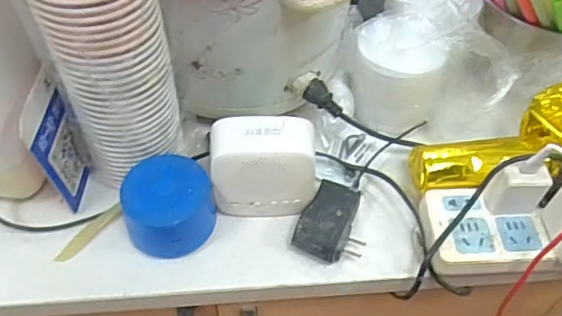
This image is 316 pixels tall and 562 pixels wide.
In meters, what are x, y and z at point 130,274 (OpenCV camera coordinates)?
(-0.128, 0.099, 0.460)

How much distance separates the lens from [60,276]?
1.492 feet

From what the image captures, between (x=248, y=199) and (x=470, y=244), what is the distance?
0.637ft

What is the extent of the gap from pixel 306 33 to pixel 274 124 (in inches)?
3.69

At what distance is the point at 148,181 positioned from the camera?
446 mm

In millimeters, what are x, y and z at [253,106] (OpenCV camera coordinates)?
(-27, -50, 520)

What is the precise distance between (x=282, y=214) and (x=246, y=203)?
36 mm

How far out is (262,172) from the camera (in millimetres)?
446

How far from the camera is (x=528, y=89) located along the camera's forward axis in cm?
54.0

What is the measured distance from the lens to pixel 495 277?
0.454 metres

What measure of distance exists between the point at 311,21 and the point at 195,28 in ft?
0.331

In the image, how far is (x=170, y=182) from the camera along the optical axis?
44.8cm

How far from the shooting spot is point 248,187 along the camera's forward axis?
460 millimetres

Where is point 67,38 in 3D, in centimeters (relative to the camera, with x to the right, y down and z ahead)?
(-14.9, -8.4, 37.5)

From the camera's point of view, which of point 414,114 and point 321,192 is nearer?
point 321,192

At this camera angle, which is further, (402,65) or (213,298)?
(402,65)

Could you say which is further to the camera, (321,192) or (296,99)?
(296,99)

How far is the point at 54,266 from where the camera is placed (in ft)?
1.507

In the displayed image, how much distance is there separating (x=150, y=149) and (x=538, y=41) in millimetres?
418

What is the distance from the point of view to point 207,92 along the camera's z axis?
1.641 feet

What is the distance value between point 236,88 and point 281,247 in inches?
6.05
